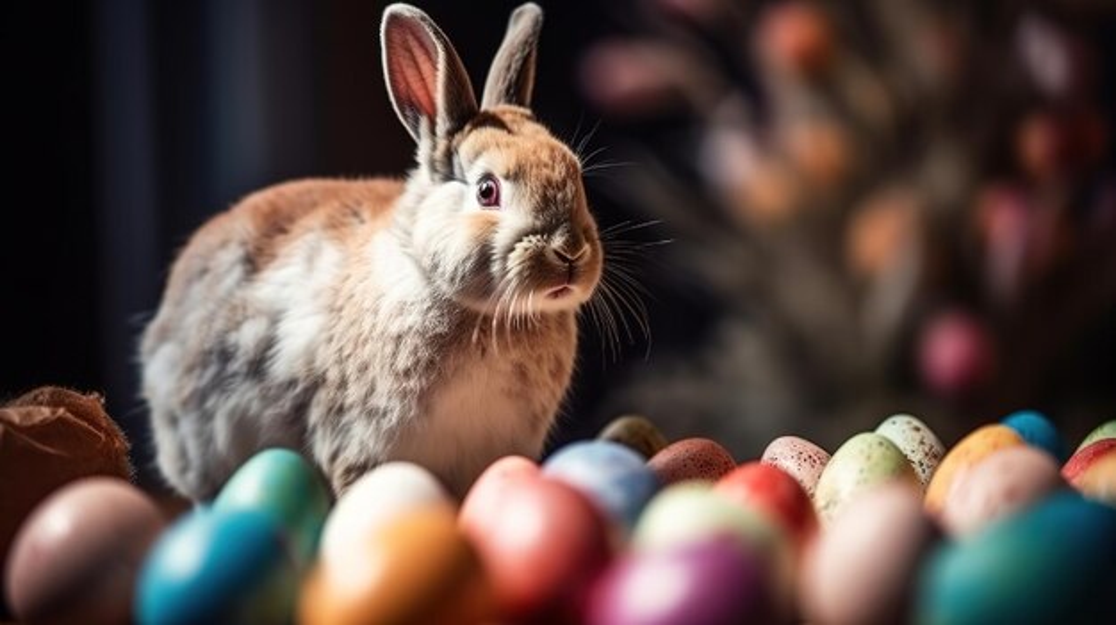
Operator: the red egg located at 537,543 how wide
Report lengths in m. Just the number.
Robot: 0.044
